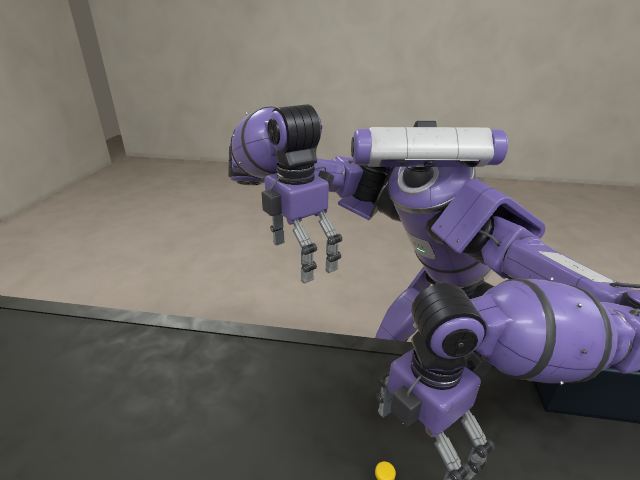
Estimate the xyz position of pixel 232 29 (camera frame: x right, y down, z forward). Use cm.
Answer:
(-89.6, -215.6, 396.4)

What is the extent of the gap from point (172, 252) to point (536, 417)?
2.66 m

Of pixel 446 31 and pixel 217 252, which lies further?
pixel 446 31

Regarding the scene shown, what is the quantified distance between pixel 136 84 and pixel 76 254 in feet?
8.01

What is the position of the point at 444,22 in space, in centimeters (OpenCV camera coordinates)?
(117.7, -205.6, 365.9)

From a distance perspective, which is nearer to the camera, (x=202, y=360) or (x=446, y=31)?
(x=202, y=360)

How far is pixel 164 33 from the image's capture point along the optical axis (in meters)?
4.08

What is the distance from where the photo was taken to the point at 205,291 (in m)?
2.49

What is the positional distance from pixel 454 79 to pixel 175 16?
292.1 centimetres

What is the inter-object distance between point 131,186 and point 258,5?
7.289ft

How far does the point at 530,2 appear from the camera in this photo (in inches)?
137.22

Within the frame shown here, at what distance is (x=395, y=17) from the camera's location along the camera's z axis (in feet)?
12.13

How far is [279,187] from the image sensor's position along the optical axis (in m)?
0.64

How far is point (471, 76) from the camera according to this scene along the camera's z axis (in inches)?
151.49

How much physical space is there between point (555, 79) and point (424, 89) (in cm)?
123.0

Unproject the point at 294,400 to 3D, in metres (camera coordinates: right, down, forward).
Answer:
(-0.048, 0.303, 0.731)

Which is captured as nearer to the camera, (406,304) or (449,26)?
(406,304)

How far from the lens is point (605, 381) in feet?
2.17

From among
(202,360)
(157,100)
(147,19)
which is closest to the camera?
(202,360)

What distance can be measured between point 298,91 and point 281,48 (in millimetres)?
446

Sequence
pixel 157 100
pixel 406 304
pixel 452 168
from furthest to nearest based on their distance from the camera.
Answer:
pixel 157 100
pixel 406 304
pixel 452 168

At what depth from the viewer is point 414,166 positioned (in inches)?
34.30

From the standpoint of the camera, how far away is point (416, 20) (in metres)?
3.68
